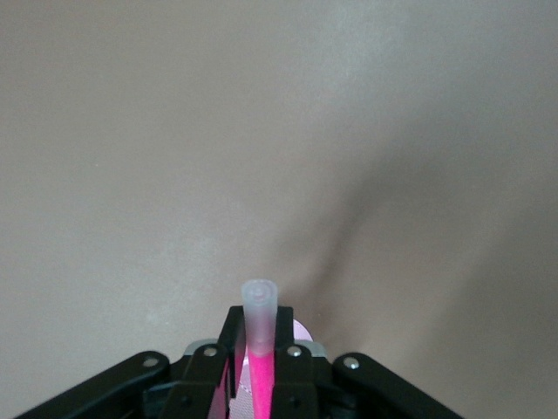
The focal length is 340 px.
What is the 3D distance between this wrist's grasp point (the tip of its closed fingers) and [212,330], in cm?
17.8

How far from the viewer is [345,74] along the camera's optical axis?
12.50 inches

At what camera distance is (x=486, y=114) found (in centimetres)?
31.3

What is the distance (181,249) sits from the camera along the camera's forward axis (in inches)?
12.79

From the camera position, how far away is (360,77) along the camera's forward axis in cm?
31.7

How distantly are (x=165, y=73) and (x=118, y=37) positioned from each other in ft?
0.192

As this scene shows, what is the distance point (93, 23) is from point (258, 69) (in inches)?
6.60

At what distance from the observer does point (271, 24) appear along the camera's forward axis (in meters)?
0.319

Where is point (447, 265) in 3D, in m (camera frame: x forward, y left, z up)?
(0.316, -0.156, -0.049)

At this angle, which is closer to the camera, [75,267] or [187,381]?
[187,381]

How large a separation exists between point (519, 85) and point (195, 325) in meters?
0.380

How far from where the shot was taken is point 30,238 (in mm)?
330

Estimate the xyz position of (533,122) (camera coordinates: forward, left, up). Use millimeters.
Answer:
(312, -234, 84)

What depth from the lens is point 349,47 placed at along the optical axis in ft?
1.041

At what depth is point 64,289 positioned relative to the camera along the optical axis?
1.081ft

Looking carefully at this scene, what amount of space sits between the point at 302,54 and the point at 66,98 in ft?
0.763

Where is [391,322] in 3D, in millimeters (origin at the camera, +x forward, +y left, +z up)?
(319, -104, -103)

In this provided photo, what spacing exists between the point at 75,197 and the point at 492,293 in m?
0.410

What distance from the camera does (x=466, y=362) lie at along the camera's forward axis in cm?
31.6

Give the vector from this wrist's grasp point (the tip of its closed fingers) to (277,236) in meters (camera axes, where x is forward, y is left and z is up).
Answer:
(0.157, -0.007, 0.040)

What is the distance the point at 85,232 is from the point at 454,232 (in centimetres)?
35.5

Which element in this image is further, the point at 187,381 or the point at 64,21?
the point at 64,21

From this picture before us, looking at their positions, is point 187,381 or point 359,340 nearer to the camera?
point 187,381

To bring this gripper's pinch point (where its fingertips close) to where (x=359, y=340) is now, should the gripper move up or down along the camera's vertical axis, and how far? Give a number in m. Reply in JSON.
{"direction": "down", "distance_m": 0.059}

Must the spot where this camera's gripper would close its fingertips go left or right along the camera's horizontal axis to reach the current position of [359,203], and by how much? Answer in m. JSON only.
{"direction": "right", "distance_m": 0.084}
